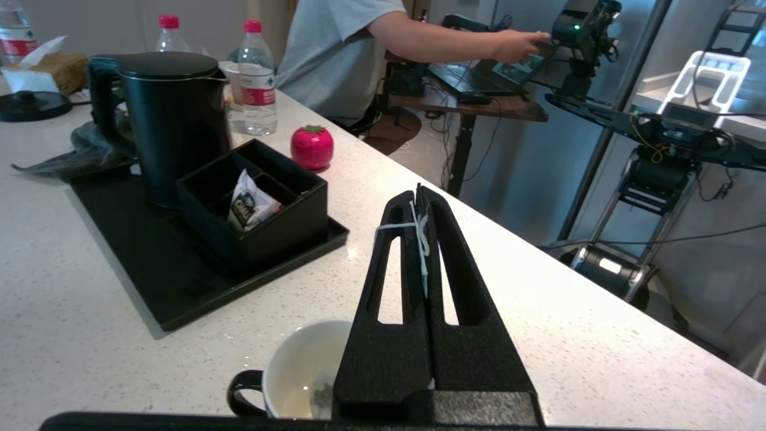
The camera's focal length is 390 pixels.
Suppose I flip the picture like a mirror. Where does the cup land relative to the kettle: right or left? left
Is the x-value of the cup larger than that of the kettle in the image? yes
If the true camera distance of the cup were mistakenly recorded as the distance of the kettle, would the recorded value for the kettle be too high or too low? too low
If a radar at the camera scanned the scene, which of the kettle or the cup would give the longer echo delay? the kettle
